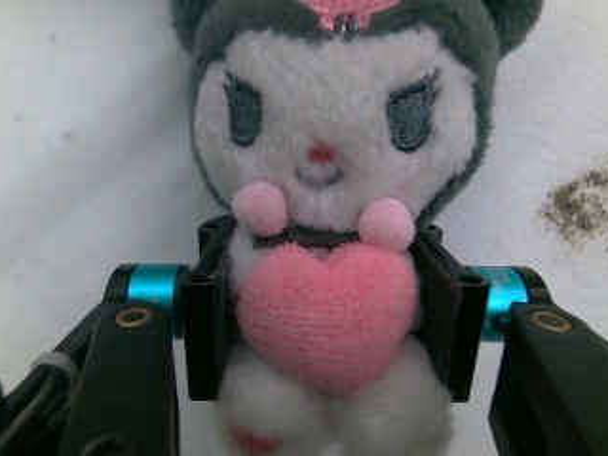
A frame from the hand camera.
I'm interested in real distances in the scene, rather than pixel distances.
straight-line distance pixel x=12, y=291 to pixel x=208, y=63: 101 mm
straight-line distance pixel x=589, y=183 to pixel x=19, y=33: 177 mm
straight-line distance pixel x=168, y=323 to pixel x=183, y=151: 66 mm
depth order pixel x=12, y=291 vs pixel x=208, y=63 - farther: pixel x=12, y=291
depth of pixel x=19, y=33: 120 mm
